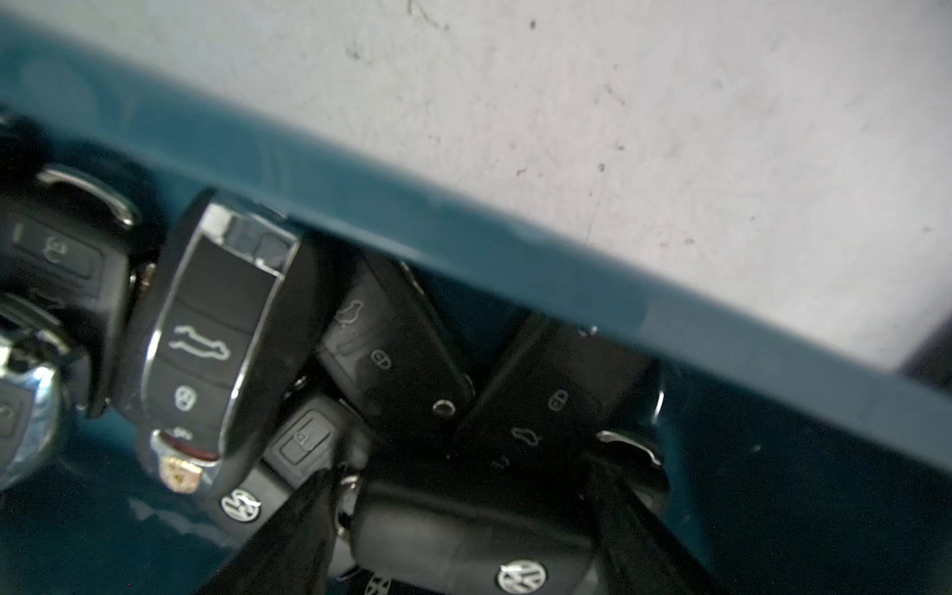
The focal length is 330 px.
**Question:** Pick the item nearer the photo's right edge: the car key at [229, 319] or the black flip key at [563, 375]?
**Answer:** The black flip key

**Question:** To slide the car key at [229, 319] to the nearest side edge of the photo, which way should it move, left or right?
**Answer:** Left

